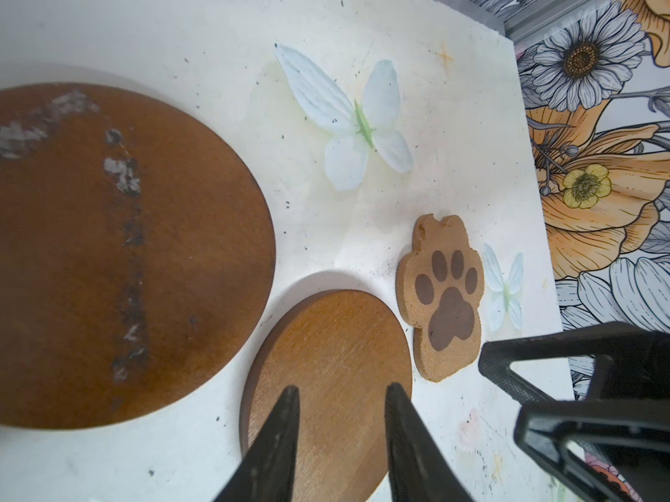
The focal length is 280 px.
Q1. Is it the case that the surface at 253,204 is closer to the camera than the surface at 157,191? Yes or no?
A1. No

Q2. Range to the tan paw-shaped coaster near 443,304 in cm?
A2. 22.3 cm

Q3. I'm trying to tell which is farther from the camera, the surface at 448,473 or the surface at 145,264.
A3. The surface at 145,264

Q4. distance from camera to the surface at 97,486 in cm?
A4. 10.1 cm

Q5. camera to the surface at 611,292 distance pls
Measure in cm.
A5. 42.1 cm

